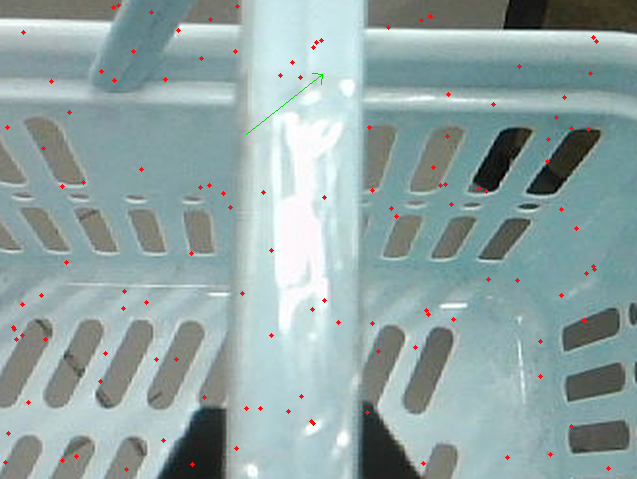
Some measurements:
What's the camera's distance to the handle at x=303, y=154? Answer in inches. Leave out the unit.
4.1
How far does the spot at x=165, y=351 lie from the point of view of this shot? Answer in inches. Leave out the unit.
13.4
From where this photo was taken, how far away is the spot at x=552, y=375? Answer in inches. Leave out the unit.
12.7
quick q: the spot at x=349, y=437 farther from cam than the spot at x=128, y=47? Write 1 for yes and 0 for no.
0
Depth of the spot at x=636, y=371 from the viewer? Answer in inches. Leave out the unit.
11.1
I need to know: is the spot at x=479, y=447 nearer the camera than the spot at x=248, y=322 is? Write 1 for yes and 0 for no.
0
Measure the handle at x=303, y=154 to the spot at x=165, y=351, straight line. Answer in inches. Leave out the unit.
9.7
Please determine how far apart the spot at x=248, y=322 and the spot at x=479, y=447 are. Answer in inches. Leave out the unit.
9.6
